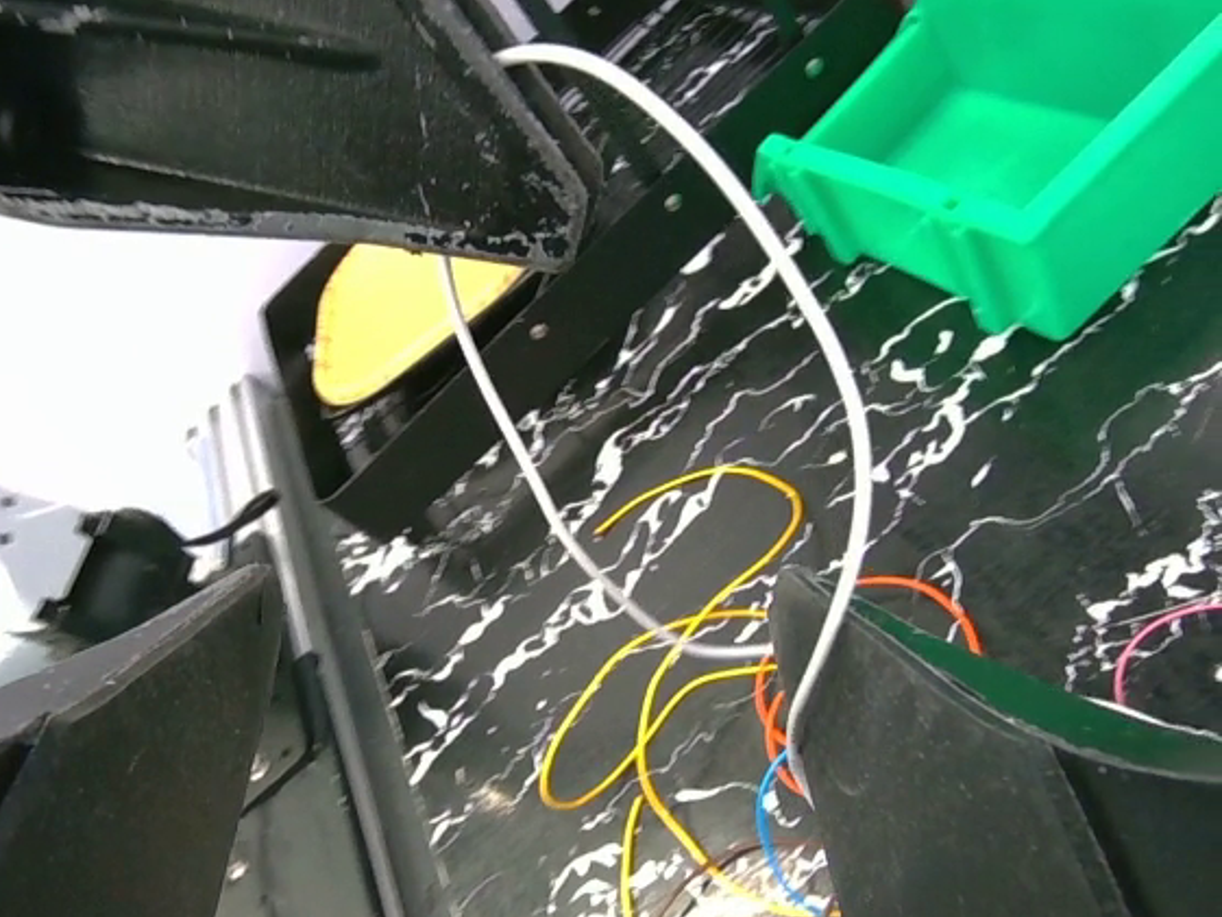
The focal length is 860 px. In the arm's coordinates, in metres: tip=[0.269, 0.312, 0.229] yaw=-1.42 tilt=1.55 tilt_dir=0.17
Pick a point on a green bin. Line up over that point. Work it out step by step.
Green bin: at (1027, 144)
Where the gripper would land: (881, 856)
Error right in the image: about 0.146 m
Error up in the image: about 0.284 m
Image right, in the arm's axes = (cos(yaw), sin(yaw)) = (cos(-1.42), sin(-1.42)) = (0.150, -0.989)
Image up, in the arm's axes = (-sin(yaw), cos(yaw)) = (0.989, 0.150)
Move = error right * image right + error up * image up = 0.146 * (0.150, -0.989) + 0.284 * (0.989, 0.150) = (0.303, -0.102) m
New position = tip + move = (0.269, 0.312) + (0.303, -0.102) = (0.572, 0.210) m
Length of the move = sqrt(0.303^2 + (-0.102)^2) = 0.320 m
Lined up to begin with (within 0.02 m)? 0.320 >= 0.02, so no
